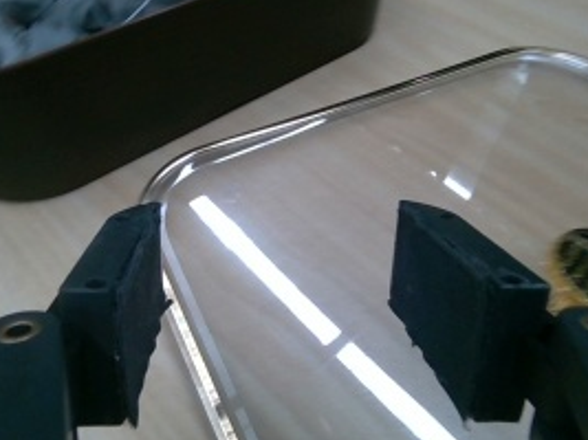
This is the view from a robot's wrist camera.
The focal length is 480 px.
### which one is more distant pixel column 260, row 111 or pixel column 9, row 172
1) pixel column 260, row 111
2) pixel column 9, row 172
1

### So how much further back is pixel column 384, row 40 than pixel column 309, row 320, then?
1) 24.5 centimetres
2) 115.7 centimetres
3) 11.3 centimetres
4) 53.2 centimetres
3

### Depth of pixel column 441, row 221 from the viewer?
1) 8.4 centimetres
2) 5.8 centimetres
1

